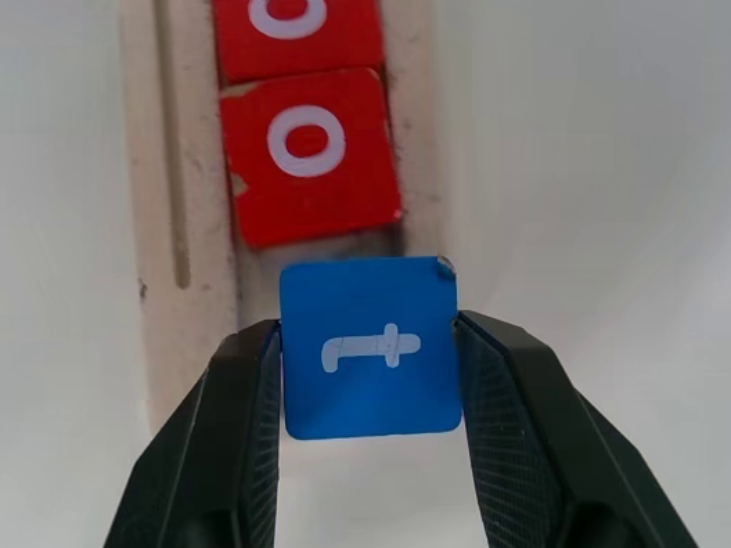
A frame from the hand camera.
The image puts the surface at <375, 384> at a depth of 9 cm.
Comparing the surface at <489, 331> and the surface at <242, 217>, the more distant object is the surface at <242, 217>.
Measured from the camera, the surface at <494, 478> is 8 cm away.
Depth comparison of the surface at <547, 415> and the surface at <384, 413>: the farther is the surface at <384, 413>.
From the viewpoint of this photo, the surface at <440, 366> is 10 cm away.
